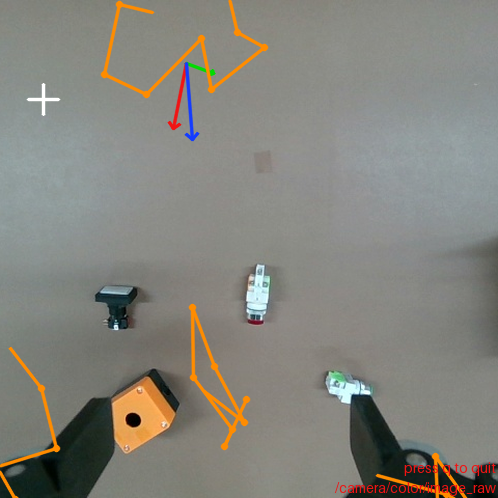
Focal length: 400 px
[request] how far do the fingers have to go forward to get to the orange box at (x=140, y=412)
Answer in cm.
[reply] 36.5 cm
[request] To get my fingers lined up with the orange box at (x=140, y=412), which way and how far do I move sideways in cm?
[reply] Left by 15.2 cm
